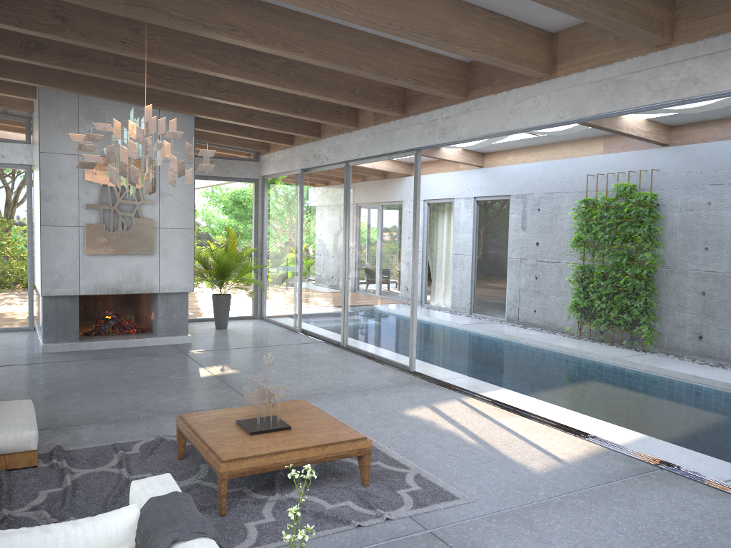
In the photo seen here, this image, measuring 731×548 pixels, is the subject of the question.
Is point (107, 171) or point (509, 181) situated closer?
point (107, 171)

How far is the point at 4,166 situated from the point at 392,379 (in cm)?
716

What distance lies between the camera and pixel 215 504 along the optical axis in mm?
3905

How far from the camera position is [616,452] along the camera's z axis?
16.8 feet

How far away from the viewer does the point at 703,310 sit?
8.89 metres

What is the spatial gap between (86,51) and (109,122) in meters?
1.91

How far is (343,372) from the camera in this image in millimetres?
7745

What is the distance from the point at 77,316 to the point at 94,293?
16.1 inches

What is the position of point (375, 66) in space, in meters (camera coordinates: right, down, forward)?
(0.10, -1.99, 6.04)

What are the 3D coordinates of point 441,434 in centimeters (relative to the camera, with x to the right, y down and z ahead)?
(65, 139, 545)

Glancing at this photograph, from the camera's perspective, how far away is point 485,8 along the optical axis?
17.0 ft

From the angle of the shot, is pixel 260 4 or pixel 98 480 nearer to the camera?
pixel 98 480

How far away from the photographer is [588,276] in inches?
406

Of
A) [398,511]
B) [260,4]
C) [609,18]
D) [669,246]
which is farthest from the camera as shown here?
[669,246]

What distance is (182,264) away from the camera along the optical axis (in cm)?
937

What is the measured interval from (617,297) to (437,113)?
4.70 metres

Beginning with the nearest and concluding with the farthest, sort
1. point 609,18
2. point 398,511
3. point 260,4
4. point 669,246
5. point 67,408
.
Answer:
point 398,511 < point 609,18 < point 260,4 < point 67,408 < point 669,246

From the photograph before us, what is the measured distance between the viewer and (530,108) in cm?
584

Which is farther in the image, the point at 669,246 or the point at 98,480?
the point at 669,246

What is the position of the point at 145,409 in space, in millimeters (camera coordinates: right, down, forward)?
(-2080, 1288, 5997)

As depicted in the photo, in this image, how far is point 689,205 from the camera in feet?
29.7

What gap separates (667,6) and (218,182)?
8703 millimetres

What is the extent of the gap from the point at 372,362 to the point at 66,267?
14.2 feet
